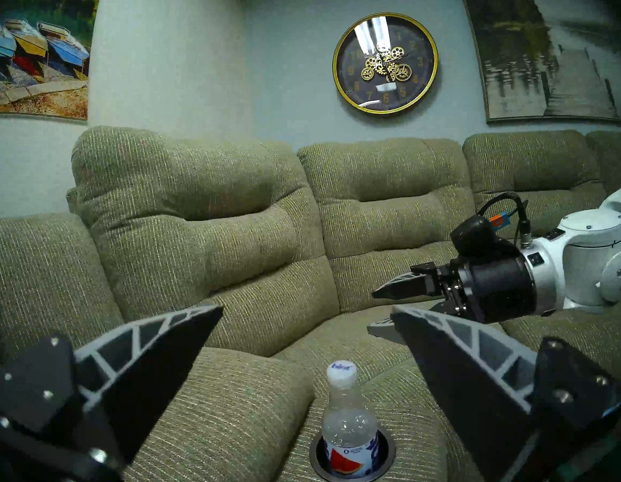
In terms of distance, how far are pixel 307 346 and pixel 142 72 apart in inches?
48.94

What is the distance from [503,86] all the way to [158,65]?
1.686 meters

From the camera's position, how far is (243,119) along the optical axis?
64.18 inches

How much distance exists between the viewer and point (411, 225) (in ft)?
3.249

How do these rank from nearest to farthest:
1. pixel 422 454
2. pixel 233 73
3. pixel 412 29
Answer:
pixel 422 454 → pixel 412 29 → pixel 233 73

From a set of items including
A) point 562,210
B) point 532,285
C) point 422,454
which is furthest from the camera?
point 562,210

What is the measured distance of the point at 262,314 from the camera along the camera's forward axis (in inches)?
26.93

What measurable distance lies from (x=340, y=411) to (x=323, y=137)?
60.92 inches

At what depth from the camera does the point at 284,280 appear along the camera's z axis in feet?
2.576

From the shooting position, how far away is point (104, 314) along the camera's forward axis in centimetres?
50.0

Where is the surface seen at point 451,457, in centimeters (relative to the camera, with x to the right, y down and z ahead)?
(23.7, 36.3, 36.6)

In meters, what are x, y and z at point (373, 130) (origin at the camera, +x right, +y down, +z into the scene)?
(0.370, -0.643, 1.474)

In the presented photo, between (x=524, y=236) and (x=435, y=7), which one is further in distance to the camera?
(x=435, y=7)

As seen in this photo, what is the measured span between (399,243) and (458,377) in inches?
38.57

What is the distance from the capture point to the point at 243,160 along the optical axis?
0.784 m

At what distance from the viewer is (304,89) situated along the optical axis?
5.164 feet

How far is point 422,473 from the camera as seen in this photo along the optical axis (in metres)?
0.252

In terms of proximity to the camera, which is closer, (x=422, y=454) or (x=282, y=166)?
(x=422, y=454)

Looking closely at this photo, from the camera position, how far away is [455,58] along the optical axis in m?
1.242

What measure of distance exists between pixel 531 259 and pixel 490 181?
960 mm

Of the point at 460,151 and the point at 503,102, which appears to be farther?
the point at 503,102

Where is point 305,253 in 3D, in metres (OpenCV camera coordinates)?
(-0.014, 0.041, 0.850)

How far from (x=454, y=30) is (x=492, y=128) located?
59.1 centimetres
